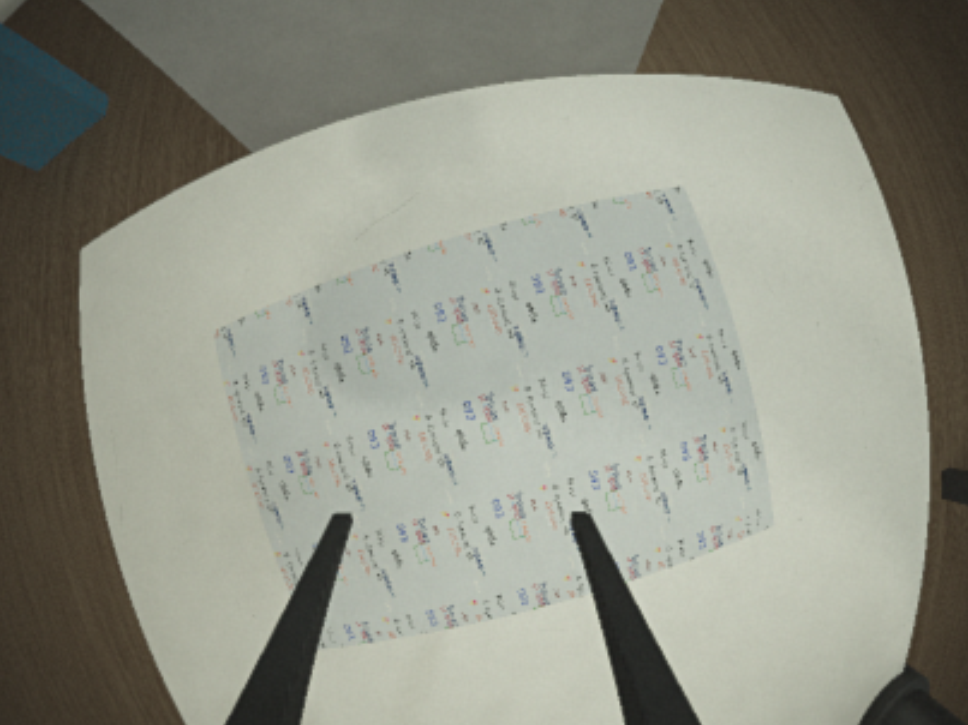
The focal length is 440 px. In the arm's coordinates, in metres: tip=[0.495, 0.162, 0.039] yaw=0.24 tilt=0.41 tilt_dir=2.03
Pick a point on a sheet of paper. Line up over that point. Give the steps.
Sheet of paper: pixel (500, 416)
Going straight down, the gripper lands at: (478, 468)
Error right in the image ≈ 0.011 m
Error up in the image ≈ 0.028 m
Image right, in the arm's axes = (cos(yaw), sin(yaw)) = (cos(0.24), sin(0.24)) = (0.971, 0.238)
Image up, in the arm's axes = (-sin(yaw), cos(yaw)) = (-0.238, 0.971)
Move = error right * image right + error up * image up = 0.011 * (0.971, 0.238) + 0.028 * (-0.238, 0.971) = (0.004, 0.030) m
Target = tip + move = (0.495, 0.162) + (0.004, 0.030) = (0.499, 0.192) m
Length of the move = sqrt(0.004^2 + 0.030^2) = 0.030 m
Lined up before moving (within 0.02 m)? 0.030 >= 0.02, so no
